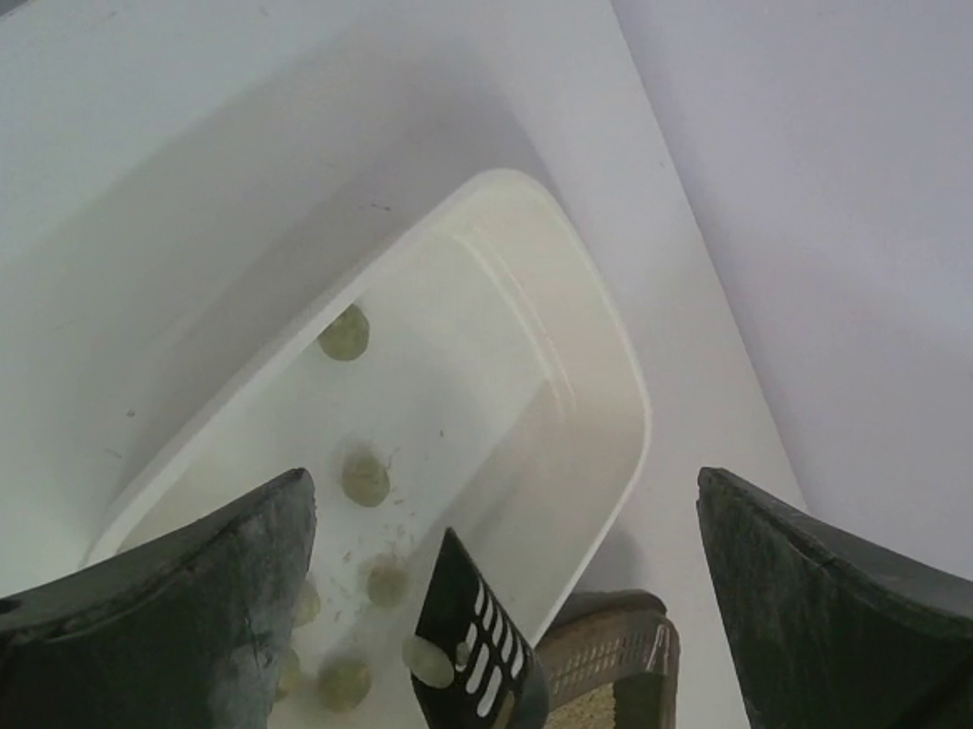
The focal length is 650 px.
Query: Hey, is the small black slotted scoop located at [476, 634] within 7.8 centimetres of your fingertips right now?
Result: no
